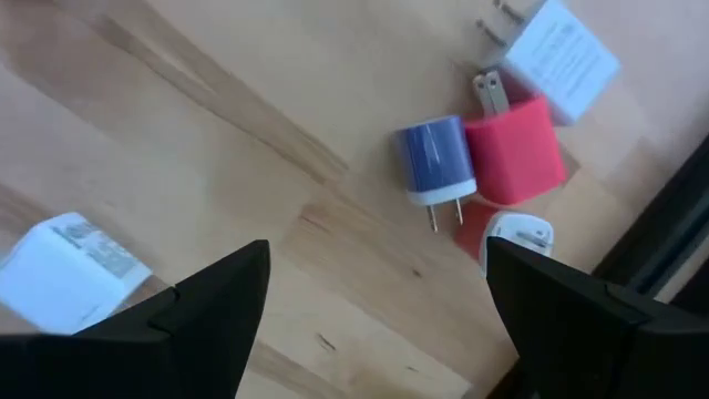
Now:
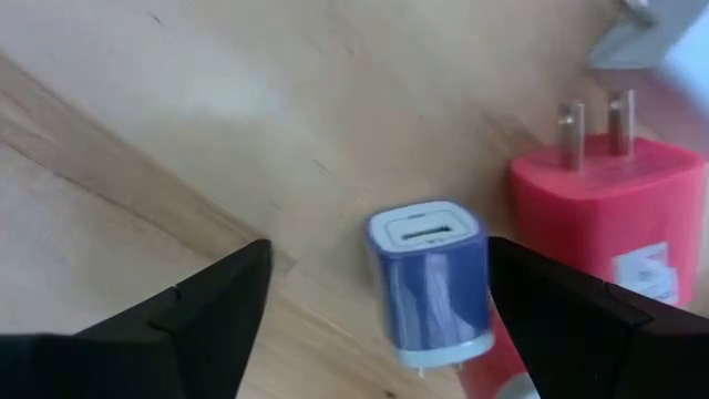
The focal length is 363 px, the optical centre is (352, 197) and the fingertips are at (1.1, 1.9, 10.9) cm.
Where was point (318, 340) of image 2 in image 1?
[364, 226]
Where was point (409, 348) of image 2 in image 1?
[421, 190]
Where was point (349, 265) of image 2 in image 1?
[383, 166]
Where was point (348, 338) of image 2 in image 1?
[384, 225]
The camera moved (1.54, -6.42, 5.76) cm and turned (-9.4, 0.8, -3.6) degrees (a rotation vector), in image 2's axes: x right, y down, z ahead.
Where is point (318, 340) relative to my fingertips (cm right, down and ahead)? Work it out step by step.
Match in image 1: (364, 226)
Lens distortion: small
Without the rotation = (364, 226) rotated by (9.4, -0.8, 3.6) degrees = (359, 167)
Disparity in y = 167 - 340 = -173 px
Pixels from centre = 167 - 197 = -30 px
Depth = (focal length · move down - pixels from centre · move ahead) / disparity = (363 · (-6.42) - (-30) · 5.76) / (-173) = (-2330.46 - (-172.8)) / (-173) = -2157.66 / (-173) = 12.5 cm
Right of the camera = (x - centre x) · depth / focal length = (318 - 352) · 12.5 / 363 = -1.2 cm
Down from the camera = (y - centre y) · depth / focal length = (340 - 197) · 12.5 / 363 = 4.9 cm
From the fingertips = (right, down, depth) - fingertips = (-1.2, 4.9, 12.5) - (1.1, 1.9, 10.9) = (-2.3, 3.0, 1.6) cm
Between the fingers? no
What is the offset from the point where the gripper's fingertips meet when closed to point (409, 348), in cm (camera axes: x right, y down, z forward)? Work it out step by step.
Match in image 1: (421, 190)
Lens distortion: small
Without the rotation = (421, 190) rotated by (9.4, -0.8, 3.6) degrees = (419, 134)
Disparity in y = 134 - 348 = -214 px
Pixels from centre = 134 - 197 = -63 px
Depth = (focal length · move down - pixels from centre · move ahead) / disparity = (363 · (-6.42) - (-63) · 5.76) / (-214) = (-2330.46 - (-362.88)) / (-214) = -1967.58 / (-214) = 9.2 cm
Right of the camera = (x - centre x) · depth / focal length = (409 - 352) · 9.2 / 363 = 1.4 cm
Down from the camera = (y - centre y) · depth / focal length = (348 - 197) · 9.2 / 363 = 3.8 cm
From the fingertips = (right, down, depth) - fingertips = (1.4, 3.8, 9.2) - (1.1, 1.9, 10.9) = (0.3, 1.9, -1.7) cm
Between the fingers? maybe
